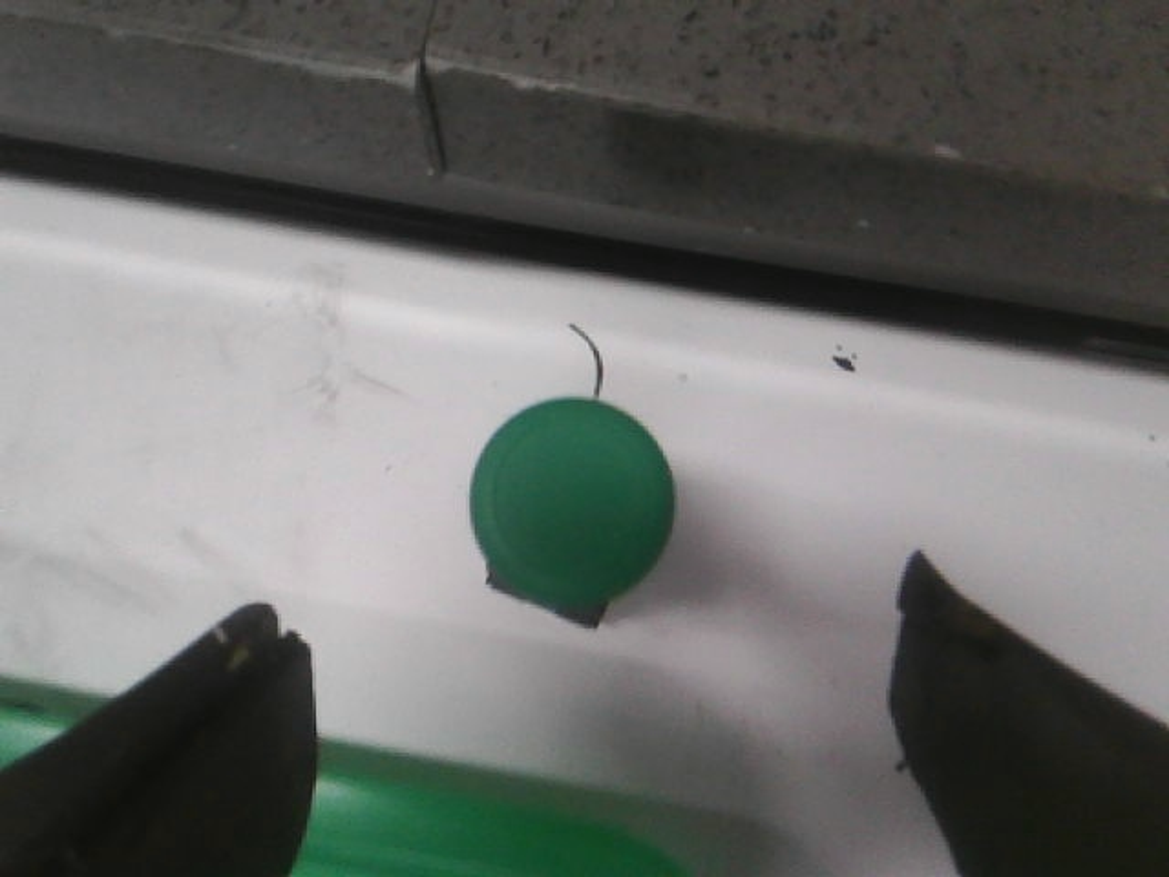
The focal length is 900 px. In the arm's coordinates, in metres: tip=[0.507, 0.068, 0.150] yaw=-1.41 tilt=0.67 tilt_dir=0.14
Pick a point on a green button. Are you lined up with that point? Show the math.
Green button: at (572, 505)
Where the gripper would land if lowered straight down: (591, 685)
Gap right in the image ≈ -0.004 m
Gap up in the image ≈ 0.031 m
Image right, in the arm's axes = (cos(yaw), sin(yaw)) = (cos(-1.41), sin(-1.41)) = (0.160, -0.987)
Image up, in the arm's axes = (-sin(yaw), cos(yaw)) = (0.987, 0.160)
Move = gap right × image right + gap up × image up = -0.004 × (0.160, -0.987) + 0.031 × (0.987, 0.160) = (0.030, 0.009) m
New position = tip + move = (0.507, 0.068) + (0.030, 0.009) = (0.537, 0.077) m
Distance to move = √(0.030² + 0.009²) = 0.031 m
Lined up (within 0.02 m)? 0.031 ≥ 0.02, so no
